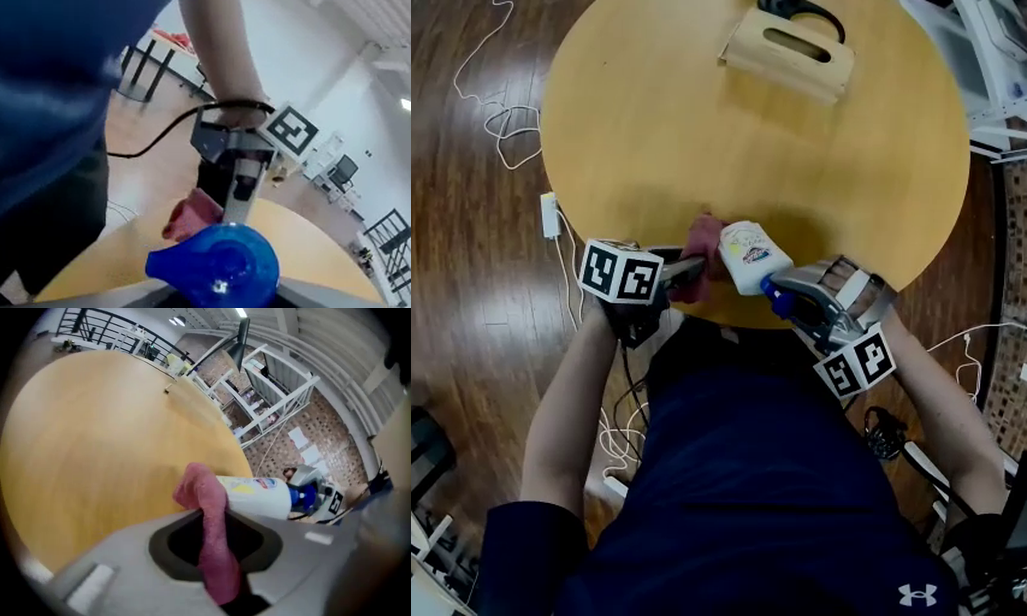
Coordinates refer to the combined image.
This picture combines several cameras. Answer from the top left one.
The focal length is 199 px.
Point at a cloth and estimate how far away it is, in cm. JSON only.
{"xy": [194, 213], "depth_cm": 23.0}
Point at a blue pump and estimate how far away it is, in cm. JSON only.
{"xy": [216, 270], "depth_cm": 7.5}
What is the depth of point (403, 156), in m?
3.790
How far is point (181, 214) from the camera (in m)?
0.227
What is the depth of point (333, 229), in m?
3.044
